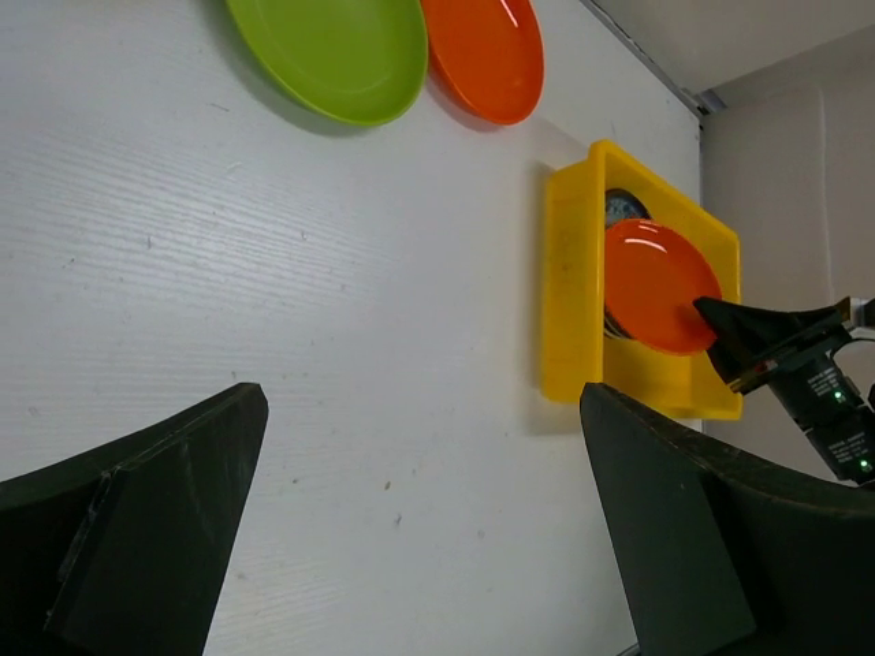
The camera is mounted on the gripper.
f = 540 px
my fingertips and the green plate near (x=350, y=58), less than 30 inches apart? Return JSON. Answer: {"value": true}
